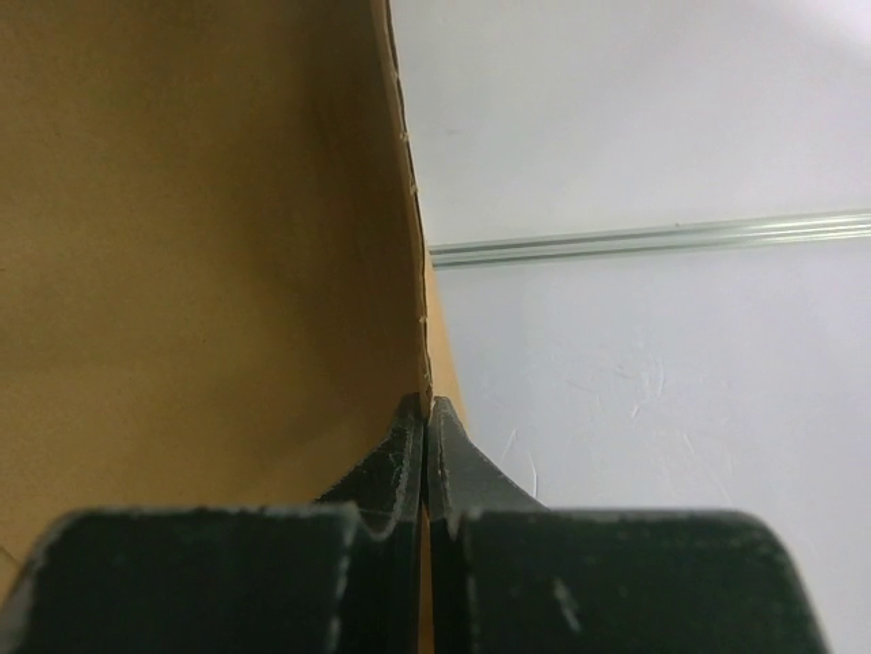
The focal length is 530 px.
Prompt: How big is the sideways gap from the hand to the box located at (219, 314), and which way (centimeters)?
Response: Left 6.6 cm.

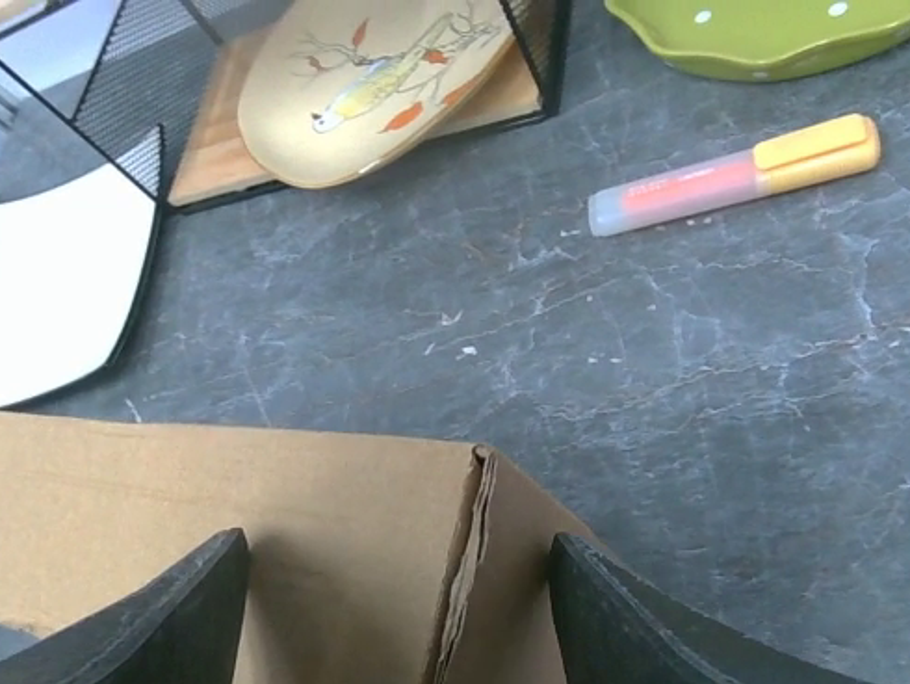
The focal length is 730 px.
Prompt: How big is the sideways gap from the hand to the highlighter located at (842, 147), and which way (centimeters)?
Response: Right 17.6 cm.

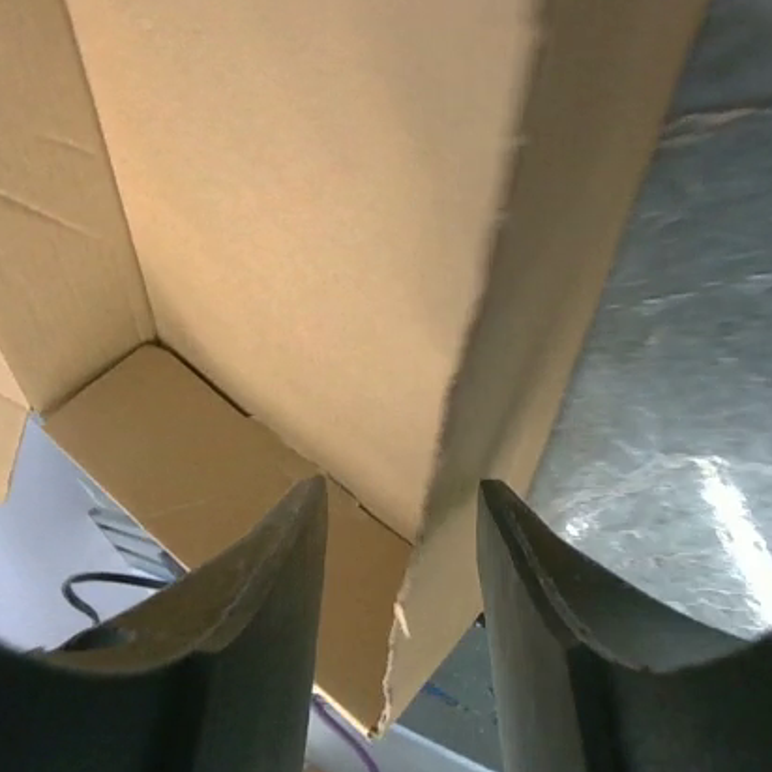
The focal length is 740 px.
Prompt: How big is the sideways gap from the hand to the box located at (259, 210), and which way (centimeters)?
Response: Left 4.0 cm.

